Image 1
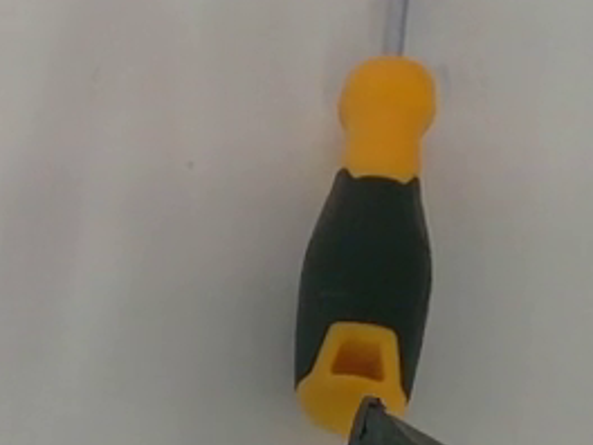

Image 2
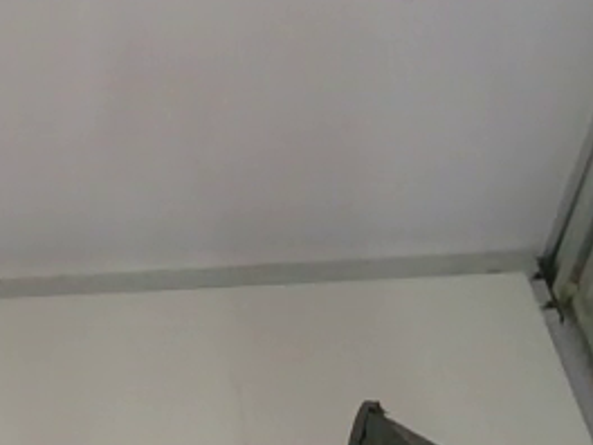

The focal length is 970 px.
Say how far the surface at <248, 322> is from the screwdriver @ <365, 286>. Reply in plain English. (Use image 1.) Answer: A string stretched from the surface at <248, 322> to the screwdriver @ <365, 286> would measure 41 mm.
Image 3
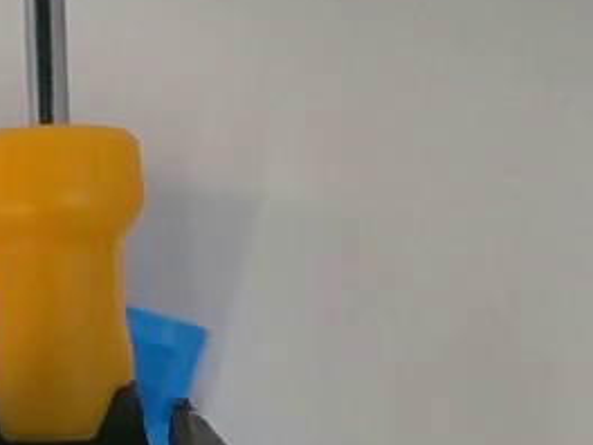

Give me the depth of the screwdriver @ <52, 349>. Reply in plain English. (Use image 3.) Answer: The distance from the camera to the screwdriver @ <52, 349> is 120 mm.
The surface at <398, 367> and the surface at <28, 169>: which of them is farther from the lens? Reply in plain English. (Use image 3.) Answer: Seen from the camera, of the surface at <398, 367> and the surface at <28, 169> the further one is the surface at <398, 367>.
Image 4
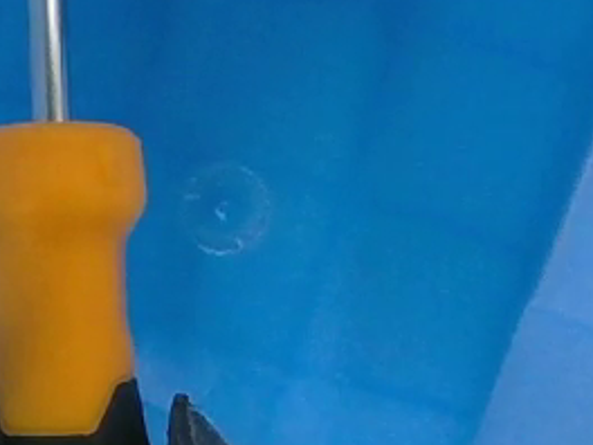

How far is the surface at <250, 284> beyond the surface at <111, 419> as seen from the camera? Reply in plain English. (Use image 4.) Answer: Seen from the camera, the surface at <250, 284> lies further off than the surface at <111, 419> by about 64 mm.
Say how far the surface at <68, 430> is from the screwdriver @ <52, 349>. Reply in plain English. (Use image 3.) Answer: The Euclidean distance from the surface at <68, 430> to the screwdriver @ <52, 349> measures 11 mm.
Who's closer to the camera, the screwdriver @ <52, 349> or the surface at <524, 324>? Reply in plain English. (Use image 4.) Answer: Of the screwdriver @ <52, 349> and the surface at <524, 324>, the camera is closer to the screwdriver @ <52, 349>.
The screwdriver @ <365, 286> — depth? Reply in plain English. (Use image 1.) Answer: The range from the camera to the screwdriver @ <365, 286> is 238 mm.
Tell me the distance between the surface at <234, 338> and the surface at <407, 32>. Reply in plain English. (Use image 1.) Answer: Measured in 3D, the distance from the surface at <234, 338> to the surface at <407, 32> is 119 mm.
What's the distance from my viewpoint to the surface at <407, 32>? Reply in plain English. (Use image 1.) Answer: Along the camera's viewing axis, the surface at <407, 32> is 324 mm out.
